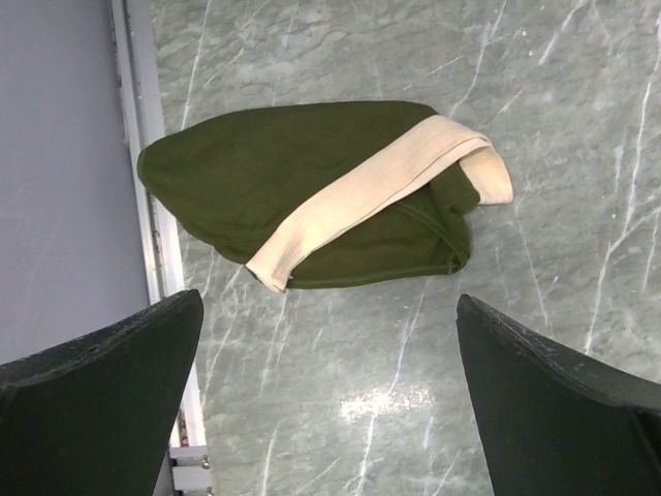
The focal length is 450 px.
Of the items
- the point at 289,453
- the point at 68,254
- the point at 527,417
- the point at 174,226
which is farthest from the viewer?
the point at 174,226

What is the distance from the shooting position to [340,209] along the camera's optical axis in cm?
34.5

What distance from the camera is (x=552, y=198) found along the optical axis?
33.1 centimetres

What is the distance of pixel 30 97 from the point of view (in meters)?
0.33

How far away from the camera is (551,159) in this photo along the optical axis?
13.01 inches

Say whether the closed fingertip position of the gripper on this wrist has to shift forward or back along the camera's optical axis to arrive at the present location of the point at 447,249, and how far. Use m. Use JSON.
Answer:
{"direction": "forward", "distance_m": 0.191}

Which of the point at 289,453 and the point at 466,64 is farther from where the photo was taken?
the point at 289,453

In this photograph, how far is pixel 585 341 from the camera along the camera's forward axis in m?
0.33

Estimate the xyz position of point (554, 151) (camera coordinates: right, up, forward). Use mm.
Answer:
(169, 73, 330)

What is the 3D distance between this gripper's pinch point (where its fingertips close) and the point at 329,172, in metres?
0.21

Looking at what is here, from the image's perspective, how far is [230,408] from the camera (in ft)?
1.26

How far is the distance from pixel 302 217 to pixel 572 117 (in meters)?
0.22

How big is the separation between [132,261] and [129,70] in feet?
0.58

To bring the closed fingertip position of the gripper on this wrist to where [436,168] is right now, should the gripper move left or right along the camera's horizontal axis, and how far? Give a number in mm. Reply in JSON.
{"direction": "right", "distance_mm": 78}

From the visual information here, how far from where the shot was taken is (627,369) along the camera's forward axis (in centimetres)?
32.3

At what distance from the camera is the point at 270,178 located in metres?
0.34

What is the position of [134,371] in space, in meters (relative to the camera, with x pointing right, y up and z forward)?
(-0.045, -0.029, 0.105)

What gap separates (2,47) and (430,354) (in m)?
0.38

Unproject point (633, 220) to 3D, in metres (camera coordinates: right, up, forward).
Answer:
(0.225, 0.020, 0.320)

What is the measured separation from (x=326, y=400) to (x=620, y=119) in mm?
314

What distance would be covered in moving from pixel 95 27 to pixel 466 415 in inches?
18.51

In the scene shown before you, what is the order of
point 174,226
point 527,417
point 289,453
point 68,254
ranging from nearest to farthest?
point 527,417
point 68,254
point 289,453
point 174,226

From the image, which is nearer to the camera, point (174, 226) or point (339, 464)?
point (339, 464)

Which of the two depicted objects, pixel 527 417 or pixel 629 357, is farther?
pixel 629 357

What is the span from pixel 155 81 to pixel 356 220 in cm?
22.1

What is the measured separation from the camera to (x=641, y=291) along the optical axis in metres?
0.32

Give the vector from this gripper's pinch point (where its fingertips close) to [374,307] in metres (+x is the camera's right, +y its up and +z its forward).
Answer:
(0.036, -0.029, 0.209)
